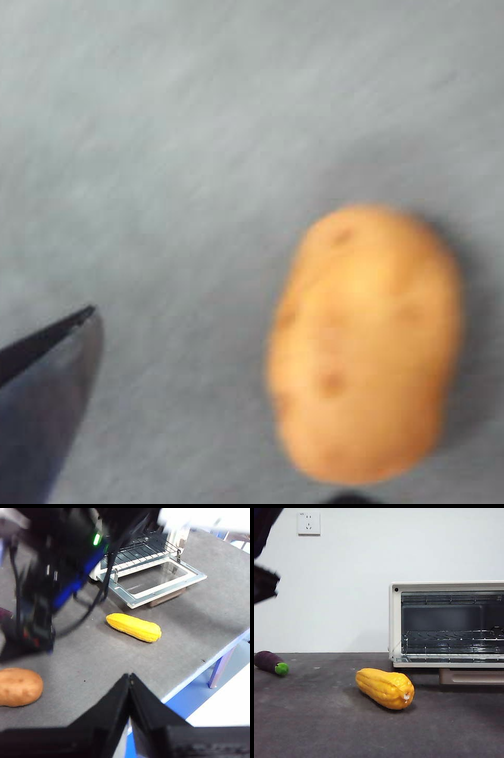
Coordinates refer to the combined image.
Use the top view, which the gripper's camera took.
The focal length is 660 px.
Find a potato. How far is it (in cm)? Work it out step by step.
Position in the image: (367, 344)
Edge pixels: (329, 483), (396, 210)
Size in the image = √((396 − 329)² + (483 − 210)²) = 281 px
Physical size ≈ 9.1 cm
Depth = focal length × physical size / size in the image = 660 × 9.1 / 281 = 21.4 cm
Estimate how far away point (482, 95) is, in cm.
28.1
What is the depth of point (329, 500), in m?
0.242
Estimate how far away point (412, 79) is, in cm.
28.8
